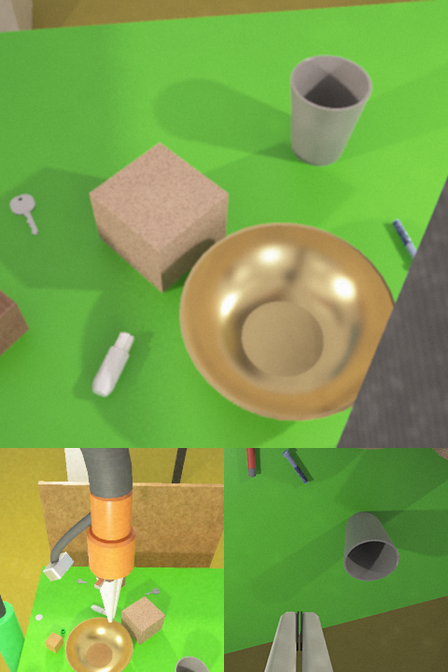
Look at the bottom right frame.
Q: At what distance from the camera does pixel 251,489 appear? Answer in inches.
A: 16.3
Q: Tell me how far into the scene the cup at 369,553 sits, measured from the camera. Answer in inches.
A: 18.1
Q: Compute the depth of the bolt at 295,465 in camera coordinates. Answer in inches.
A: 15.1
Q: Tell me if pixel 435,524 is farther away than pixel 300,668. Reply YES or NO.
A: NO
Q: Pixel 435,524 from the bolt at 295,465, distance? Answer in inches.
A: 10.1
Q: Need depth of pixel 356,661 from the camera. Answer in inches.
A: 101.6
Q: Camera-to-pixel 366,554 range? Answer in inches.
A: 18.1
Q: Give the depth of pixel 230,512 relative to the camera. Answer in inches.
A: 17.3
